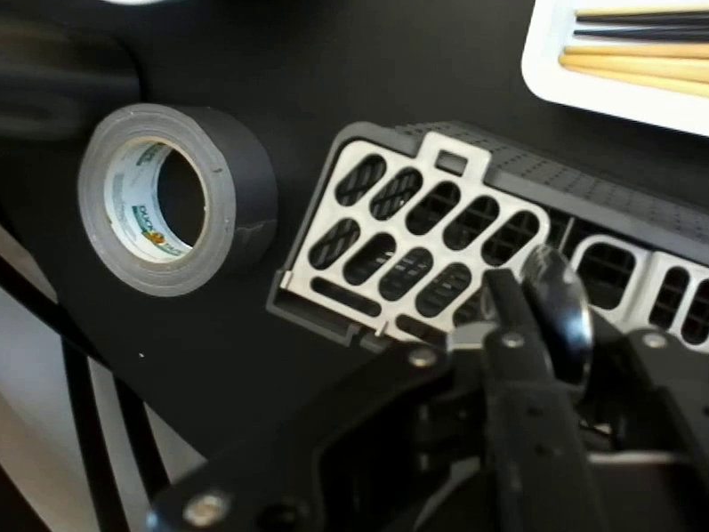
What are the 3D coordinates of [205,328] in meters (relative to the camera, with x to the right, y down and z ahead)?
(-0.106, 0.045, 0.482)

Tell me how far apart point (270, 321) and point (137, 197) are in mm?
122

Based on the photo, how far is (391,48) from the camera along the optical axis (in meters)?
0.386

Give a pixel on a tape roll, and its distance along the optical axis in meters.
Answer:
(231,194), 0.391 meters

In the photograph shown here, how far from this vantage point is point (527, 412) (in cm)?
9.6

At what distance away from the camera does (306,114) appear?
16.41 inches

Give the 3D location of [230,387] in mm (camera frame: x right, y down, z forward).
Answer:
(-88, 87, 481)

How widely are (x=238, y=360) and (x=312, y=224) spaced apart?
0.787 ft

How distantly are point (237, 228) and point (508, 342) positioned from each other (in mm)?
293

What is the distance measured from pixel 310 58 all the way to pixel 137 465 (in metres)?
0.354

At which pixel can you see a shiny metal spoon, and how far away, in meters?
[575, 322], 0.136 meters

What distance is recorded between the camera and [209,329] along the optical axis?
480 mm

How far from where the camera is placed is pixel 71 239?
51.6 cm

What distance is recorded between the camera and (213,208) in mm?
396

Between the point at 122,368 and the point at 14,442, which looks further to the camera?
the point at 14,442

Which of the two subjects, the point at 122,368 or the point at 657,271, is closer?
the point at 657,271

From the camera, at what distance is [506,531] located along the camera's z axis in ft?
0.238

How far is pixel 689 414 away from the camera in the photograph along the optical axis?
9.3cm

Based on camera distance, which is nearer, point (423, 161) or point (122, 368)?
point (423, 161)
